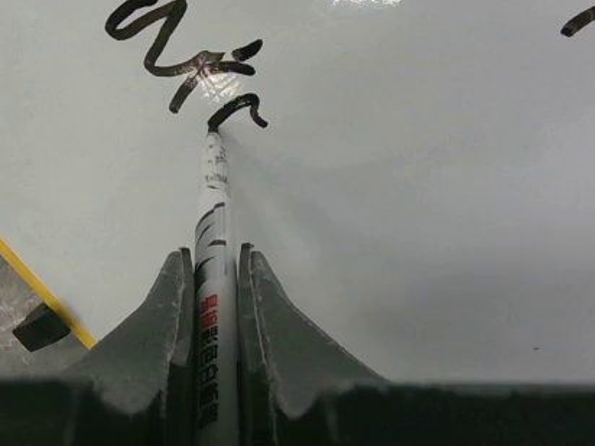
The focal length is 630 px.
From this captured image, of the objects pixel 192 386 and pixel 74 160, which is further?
pixel 74 160

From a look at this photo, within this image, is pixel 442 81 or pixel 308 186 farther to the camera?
pixel 308 186

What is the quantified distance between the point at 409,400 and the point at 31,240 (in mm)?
234

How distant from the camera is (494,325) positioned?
0.189m

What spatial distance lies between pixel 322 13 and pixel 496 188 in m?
0.064

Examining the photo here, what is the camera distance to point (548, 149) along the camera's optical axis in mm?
159

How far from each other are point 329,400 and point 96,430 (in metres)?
0.014

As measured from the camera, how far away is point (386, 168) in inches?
6.90

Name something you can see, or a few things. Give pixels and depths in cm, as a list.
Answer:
- marker (211, 171): 16.8 cm

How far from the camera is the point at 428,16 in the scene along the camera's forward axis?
0.498 ft

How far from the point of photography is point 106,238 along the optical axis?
0.225m

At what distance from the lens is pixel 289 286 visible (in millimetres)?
207

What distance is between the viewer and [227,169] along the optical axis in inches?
6.86

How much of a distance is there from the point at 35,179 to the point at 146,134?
57 mm

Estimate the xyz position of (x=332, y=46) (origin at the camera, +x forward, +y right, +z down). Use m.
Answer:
(0.163, 0.009, -0.046)

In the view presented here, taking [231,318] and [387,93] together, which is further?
[387,93]

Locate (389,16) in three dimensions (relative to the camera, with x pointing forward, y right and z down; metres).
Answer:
(0.154, 0.022, -0.051)

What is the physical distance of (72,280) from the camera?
244 millimetres
